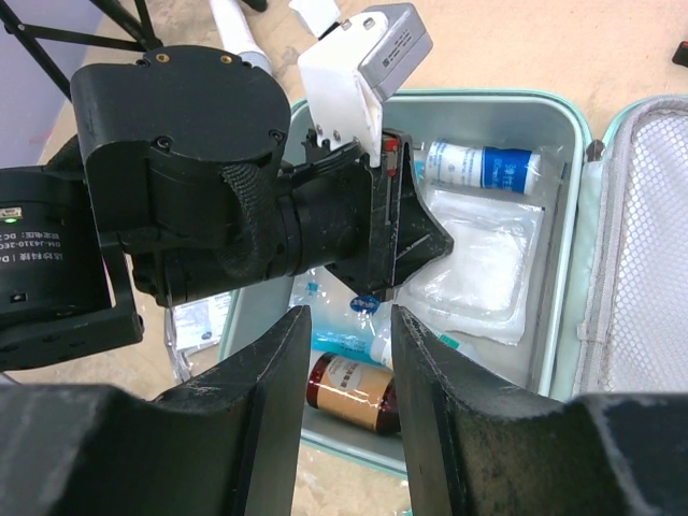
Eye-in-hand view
Query: Give me the range from the camera to the spot at pixel x=244, y=433. No need to be exact.
Result: 0.06 m
Query: Depth reading at the spot at pixel x=558, y=274? No need to be exact.
Result: 0.24 m
Query: Distance from camera: which is greater, the spot at pixel x=503, y=247 or the spot at pixel x=424, y=16?
Result: The spot at pixel x=424, y=16
Query: Which has the lower depth value, the spot at pixel x=403, y=170 or the spot at pixel x=561, y=28?
Result: The spot at pixel x=403, y=170
Query: At what distance from the camera does the spot at pixel x=433, y=492 appear? No need to be exact.
Result: 0.07 m
